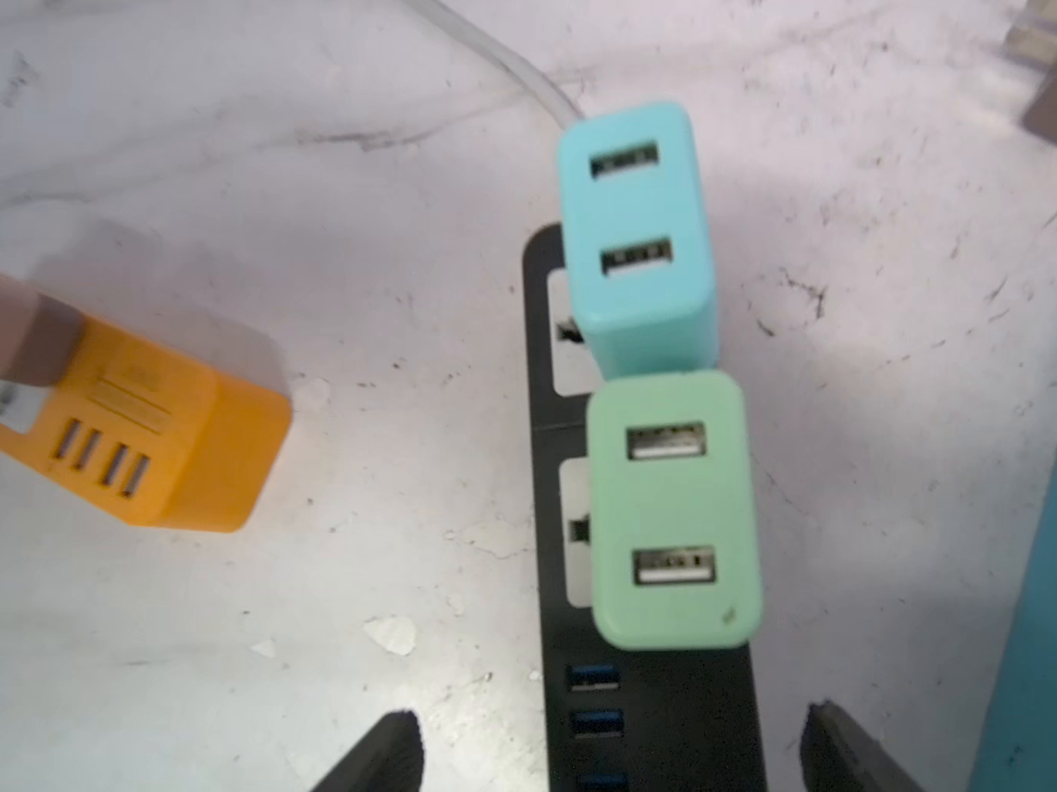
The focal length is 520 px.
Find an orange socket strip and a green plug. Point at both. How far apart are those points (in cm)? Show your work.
Orange socket strip: pixel (149, 431), depth ≈ 15.8 cm
Green plug: pixel (674, 538), depth ≈ 7.9 cm
Offset across the image ≈ 15.0 cm
Depth offset = 15.8 - 7.9 = 7.9 cm
Total distance = √(offset across the image² + depth offset²) = √(15.0² + 7.9²) = 17.0 cm
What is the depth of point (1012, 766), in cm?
11.7
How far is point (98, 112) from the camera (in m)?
0.237
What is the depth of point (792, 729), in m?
0.139
